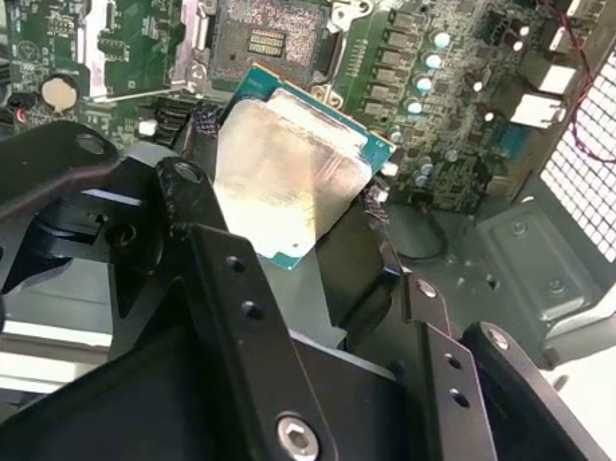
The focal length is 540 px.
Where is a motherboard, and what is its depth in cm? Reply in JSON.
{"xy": [404, 6], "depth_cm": 28.2}
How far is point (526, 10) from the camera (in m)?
0.279
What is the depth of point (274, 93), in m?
0.133
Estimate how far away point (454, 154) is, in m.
0.331
